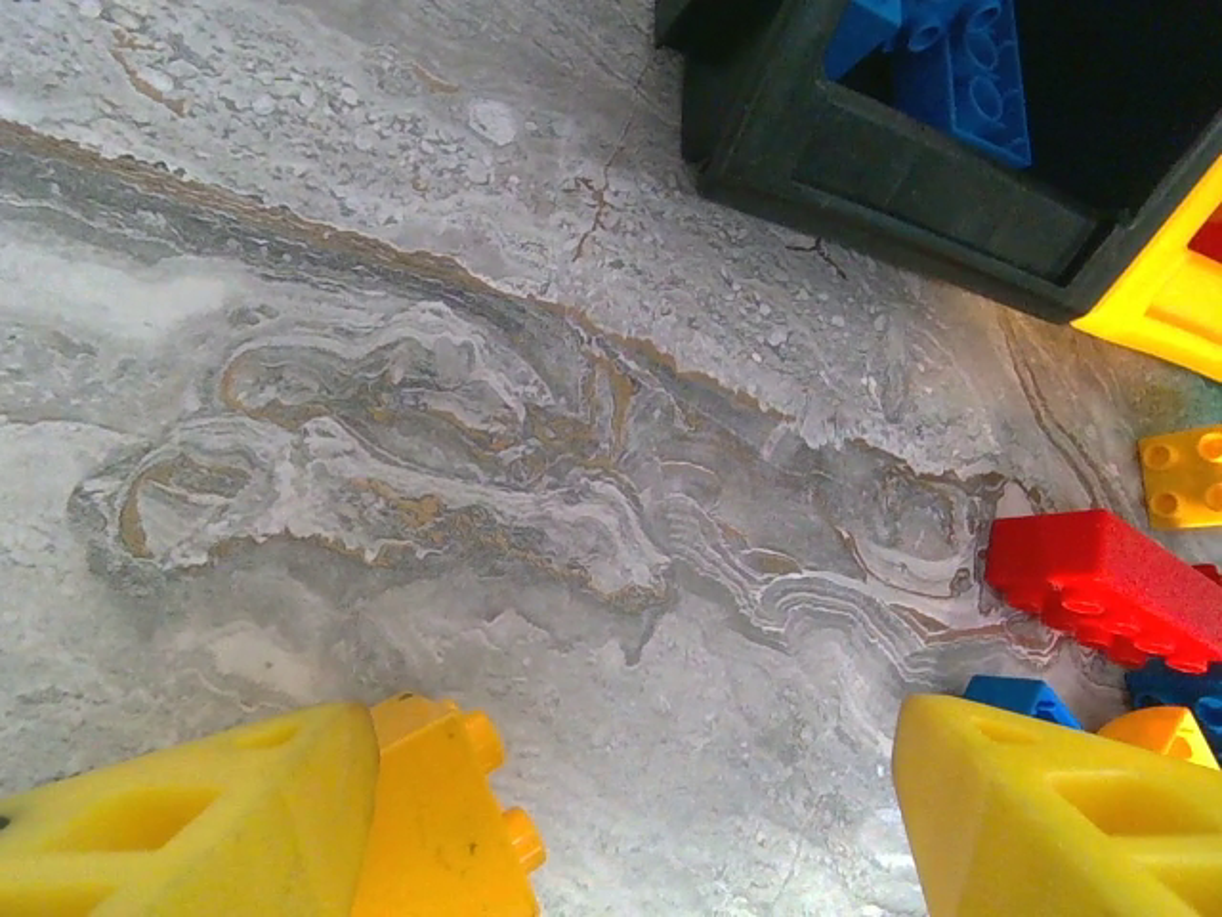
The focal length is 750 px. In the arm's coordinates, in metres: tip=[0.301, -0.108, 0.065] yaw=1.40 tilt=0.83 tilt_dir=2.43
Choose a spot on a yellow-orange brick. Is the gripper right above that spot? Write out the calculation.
Yellow-orange brick: at (440, 822)
Where the gripper would land: (494, 710)
Error right in the picture ~ -0.019 m
Error up in the picture ~ -0.010 m
Picture right, in the arm's axes = (cos(yaw), sin(yaw)) = (cos(1.40), sin(1.40)) = (0.170, 0.985)
Picture up, in the arm's axes = (-sin(yaw), cos(yaw)) = (-0.985, 0.170)
Move = error right * picture right + error up * picture up = -0.019 * (0.170, 0.985) + (-0.010) * (-0.985, 0.170) = (0.007, -0.020) m
Goal = tip + move = (0.301, -0.108) + (0.007, -0.020) = (0.308, -0.128) m
Length of the move = sqrt(0.007**2 + (-0.020)**2) = 0.021 m
Lined up (within 0.02 m)? 0.021 >= 0.02, so no
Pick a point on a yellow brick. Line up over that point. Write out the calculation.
Yellow brick: at (1188, 474)
Where the gripper would land: (494, 710)
Error right in the picture ~ 0.227 m
Error up in the picture ~ 0.065 m
Picture right, in the arm's axes = (cos(yaw), sin(yaw)) = (cos(1.40), sin(1.40)) = (0.170, 0.985)
Picture up, in the arm's axes = (-sin(yaw), cos(yaw)) = (-0.985, 0.170)
Move = error right * picture right + error up * picture up = 0.227 * (0.170, 0.985) + 0.065 * (-0.985, 0.170) = (-0.025, 0.235) m
Goal = tip + move = (0.301, -0.108) + (-0.025, 0.235) = (0.276, 0.127) m
Length of the move = sqrt((-0.025)**2 + 0.235**2) = 0.236 m
Lined up to begin with (within 0.02 m)? 0.236 >= 0.02, so no
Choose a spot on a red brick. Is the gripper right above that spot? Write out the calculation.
Red brick: at (1106, 583)
Where the gripper would land: (494, 710)
Error right in the picture ~ 0.145 m
Error up in the picture ~ 0.026 m
Picture right, in the arm's axes = (cos(yaw), sin(yaw)) = (cos(1.40), sin(1.40)) = (0.170, 0.985)
Picture up, in the arm's axes = (-sin(yaw), cos(yaw)) = (-0.985, 0.170)
Move = error right * picture right + error up * picture up = 0.145 * (0.170, 0.985) + 0.026 * (-0.985, 0.170) = (-0.001, 0.147) m
Goal = tip + move = (0.301, -0.108) + (-0.001, 0.147) = (0.300, 0.039) m
Length of the move = sqrt((-0.001)**2 + 0.147**2) = 0.147 m
Lined up (within 0.02 m)? 0.147 >= 0.02, so no
